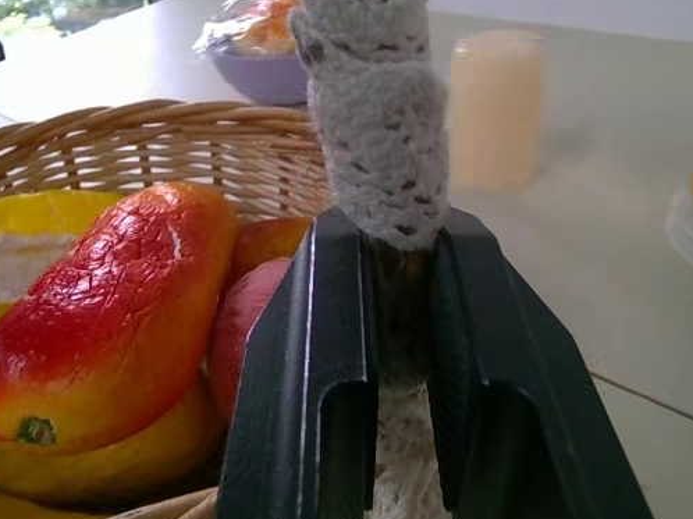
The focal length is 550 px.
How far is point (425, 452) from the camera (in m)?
0.087
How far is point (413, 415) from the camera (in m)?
0.087
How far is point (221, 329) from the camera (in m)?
0.173
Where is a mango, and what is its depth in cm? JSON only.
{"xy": [93, 355], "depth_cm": 14.2}
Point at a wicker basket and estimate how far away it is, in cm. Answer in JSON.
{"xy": [258, 153], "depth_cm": 24.2}
